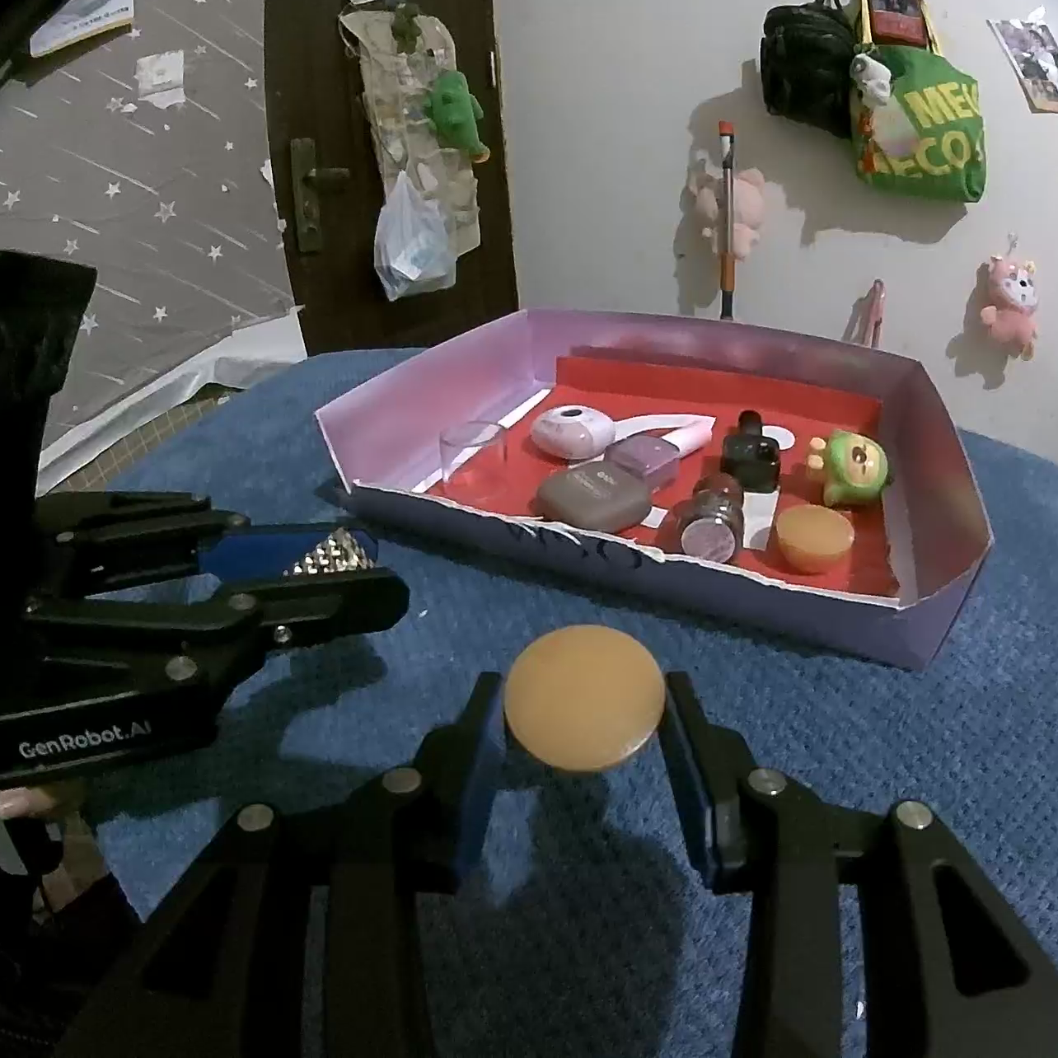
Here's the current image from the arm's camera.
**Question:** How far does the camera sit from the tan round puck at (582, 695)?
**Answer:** 11.2 centimetres

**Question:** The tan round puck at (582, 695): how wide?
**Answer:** 3.6 centimetres

